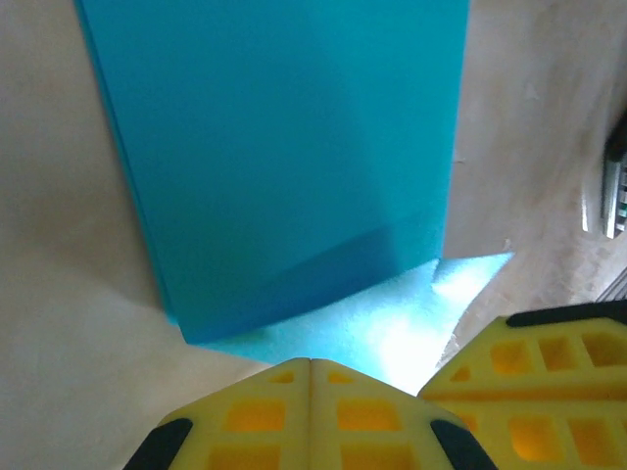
The remaining forward travel before the fingers are even with the teal-blue paper sheet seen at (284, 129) is 0.013 meters.
Laterally, the teal-blue paper sheet lies away from the gripper tips by 0.006 meters to the left.
To face the teal-blue paper sheet head-on, the arm should shift in its camera frame up.
